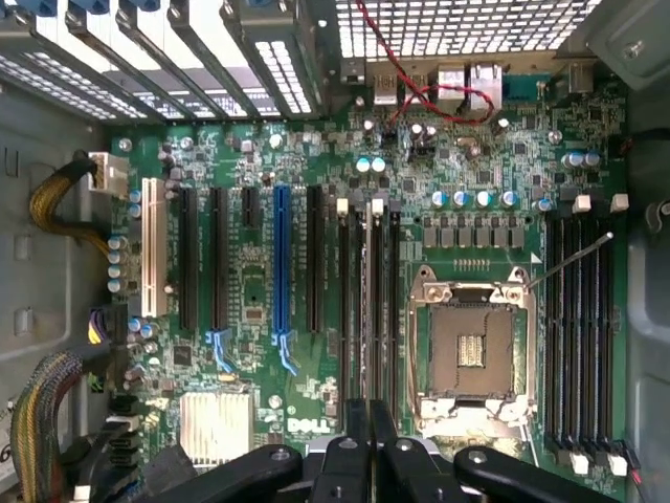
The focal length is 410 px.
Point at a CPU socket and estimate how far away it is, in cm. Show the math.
Position in the image: (472, 351)
Edge pixels: (470, 432), (472, 282)
Span in the image = sqrt((472 - 470)^2 + (432 - 282)^2) = 150 px
True span ≈ 8.9 cm
Distance = focal length * true span / span in the image = 410 * 8.9 / 150 = 24.3 cm
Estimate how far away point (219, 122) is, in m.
0.27
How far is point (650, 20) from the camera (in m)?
0.16
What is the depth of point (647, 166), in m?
0.23
